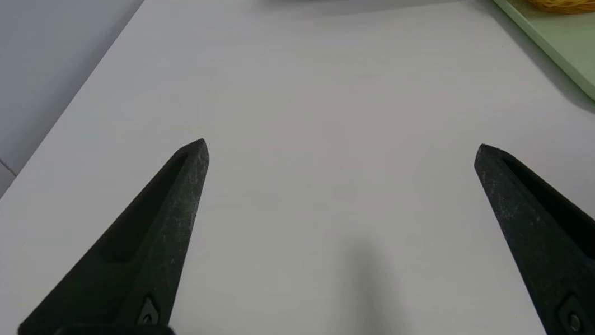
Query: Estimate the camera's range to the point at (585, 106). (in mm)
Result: 244
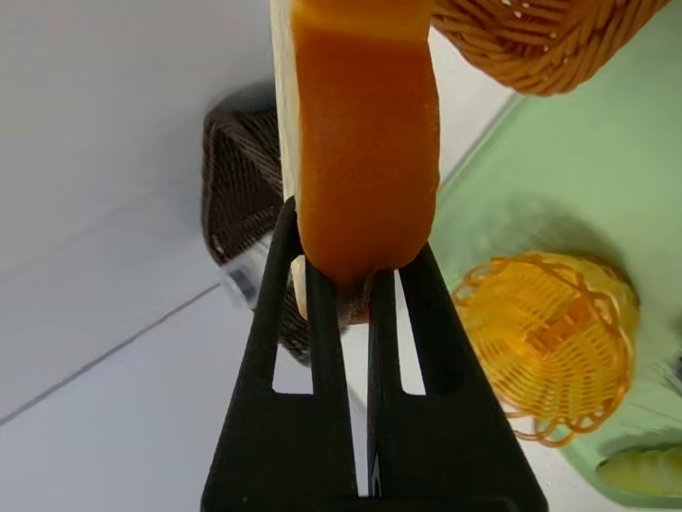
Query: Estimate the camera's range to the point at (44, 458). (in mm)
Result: 779
